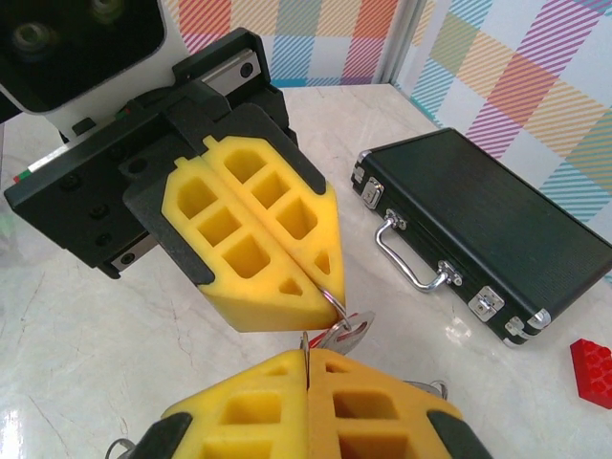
[INFO] pixel (x=385, y=299) farther than pixel (x=181, y=54) by: 297 mm
[INFO] straight-line distance pixel (x=31, y=207) to pixel (x=98, y=32): 53 mm
[INFO] pixel (x=238, y=207) ↔ pixel (x=181, y=54) distance: 66 mm
[INFO] distance from pixel (x=469, y=338) to pixel (x=385, y=299): 99 mm
[INFO] pixel (x=111, y=25) distance from lens: 93 mm
[INFO] pixel (x=469, y=338) depth: 414 mm
[INFO] distance from camera to pixel (x=238, y=207): 110 mm
[INFO] measured depth of pixel (x=31, y=207): 108 mm
